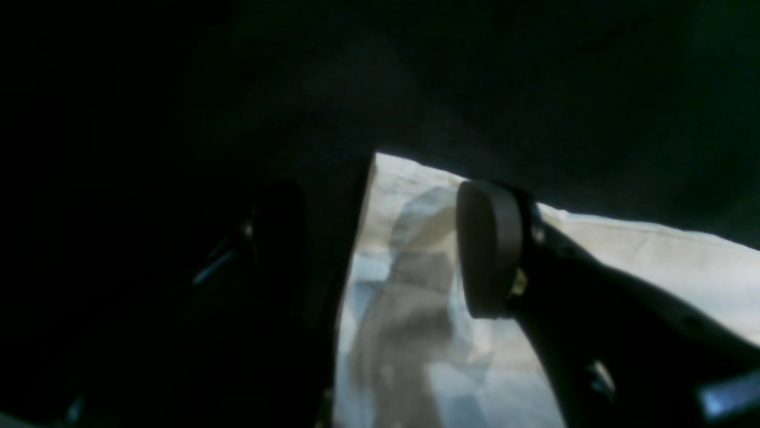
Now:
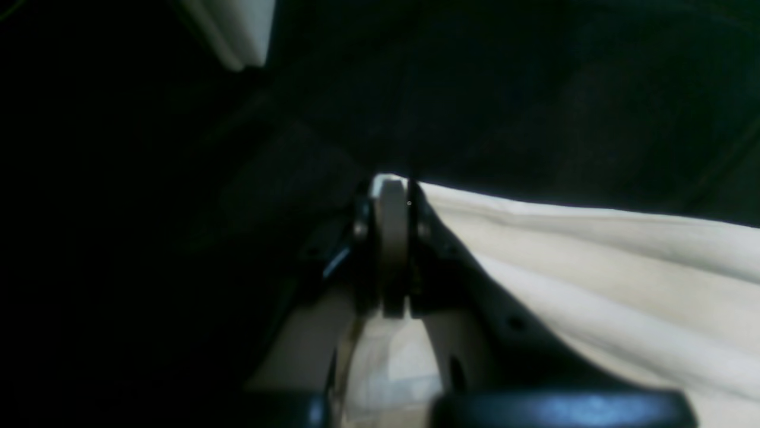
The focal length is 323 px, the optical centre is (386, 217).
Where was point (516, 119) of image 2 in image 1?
[621, 22]
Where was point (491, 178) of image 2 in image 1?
[577, 101]
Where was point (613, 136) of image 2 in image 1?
[736, 68]
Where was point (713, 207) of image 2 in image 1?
out of view
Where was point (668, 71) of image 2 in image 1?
out of view
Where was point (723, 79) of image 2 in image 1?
out of view
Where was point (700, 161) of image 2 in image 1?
out of view
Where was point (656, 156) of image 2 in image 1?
out of view
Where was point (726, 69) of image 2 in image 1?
out of view
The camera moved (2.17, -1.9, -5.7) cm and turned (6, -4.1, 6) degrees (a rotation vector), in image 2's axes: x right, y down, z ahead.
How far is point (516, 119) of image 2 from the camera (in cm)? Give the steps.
In image 1: (621, 22)
Lens distortion: small
Corrected for the turn = (621, 22) rotated by (-6, 4.1, -6) degrees = (622, 33)
Disparity in x = 622 - 516 = 106 px
Pixels from centre = 622 - 386 = 236 px
Depth = (focal length · move right - pixels from centre · move ahead) / disparity = (323 · 2.17 - 236 · (-5.7)) / 106 = (700.91 - (-1345.2)) / 106 = 2046.11 / 106 = 19.3 cm
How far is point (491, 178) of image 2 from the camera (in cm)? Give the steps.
In image 1: (577, 101)
Lens distortion: small
Corrected for the turn = (577, 101) rotated by (-6, 4.1, -6) degrees = (590, 113)
Disparity in x = 590 - 491 = 99 px
Pixels from centre = 590 - 386 = 204 px
Depth = (focal length · move right - pixels from centre · move ahead) / disparity = (323 · 2.17 - 204 · (-5.7)) / 99 = (700.91 - (-1162.8)) / 99 = 1863.71 / 99 = 18.8 cm
